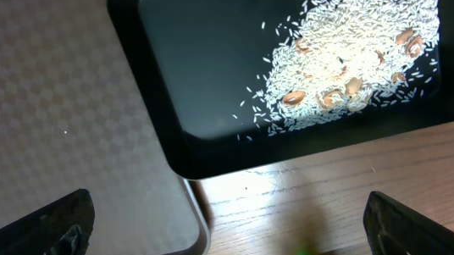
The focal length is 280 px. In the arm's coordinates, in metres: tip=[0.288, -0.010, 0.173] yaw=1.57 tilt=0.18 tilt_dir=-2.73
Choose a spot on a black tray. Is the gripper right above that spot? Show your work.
Black tray: at (192, 1)
Spot straight below the gripper: (240, 101)
Error right in the picture ~ -0.044 m
Error up in the picture ~ 0.092 m
Picture right, in the arm's axes = (cos(yaw), sin(yaw)) = (cos(1.57), sin(1.57)) = (0.001, 1.000)
Picture up, in the arm's axes = (-sin(yaw), cos(yaw)) = (-1.000, 0.001)
Move = error right * picture right + error up * picture up = -0.044 * (0.001, 1.000) + 0.092 * (-1.000, 0.001) = (-0.092, -0.044) m
Target = tip + move = (0.288, -0.010) + (-0.092, -0.044) = (0.196, -0.054) m
Distance to move = sqrt((-0.092)**2 + (-0.044)**2) = 0.102 m
Lined up (within 0.02 m)? 0.102 >= 0.02, so no
